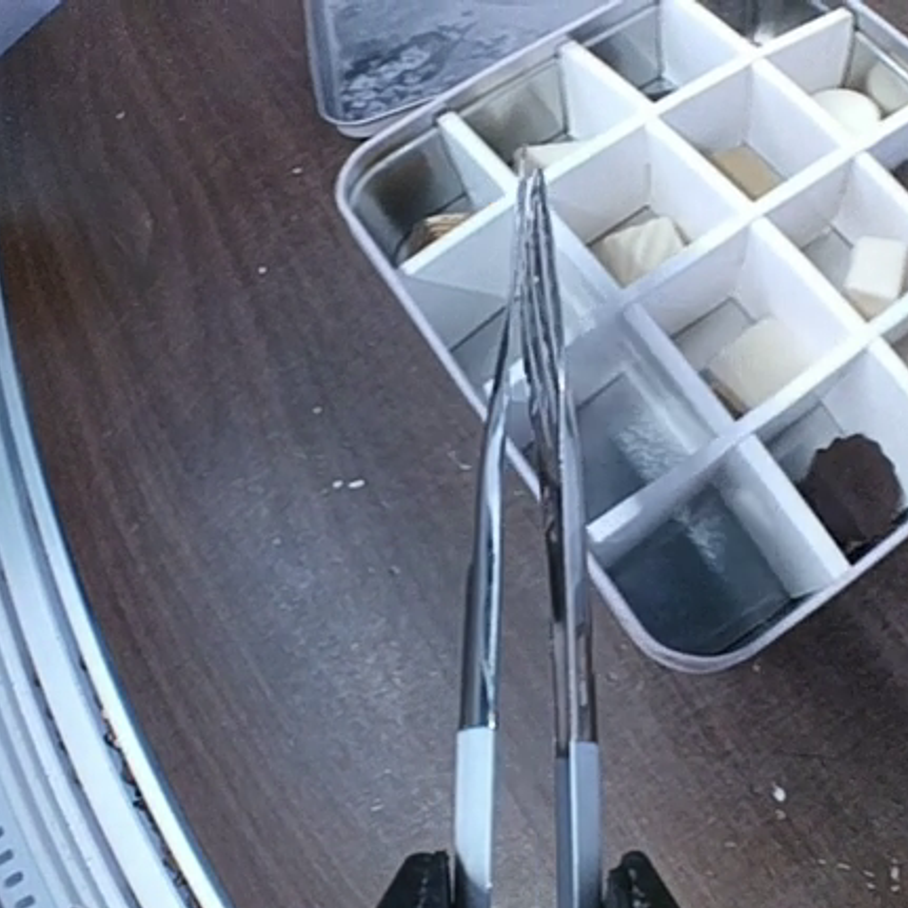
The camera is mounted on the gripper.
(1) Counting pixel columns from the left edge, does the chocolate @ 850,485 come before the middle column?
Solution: no
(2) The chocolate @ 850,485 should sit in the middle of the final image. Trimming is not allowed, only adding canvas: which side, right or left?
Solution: right
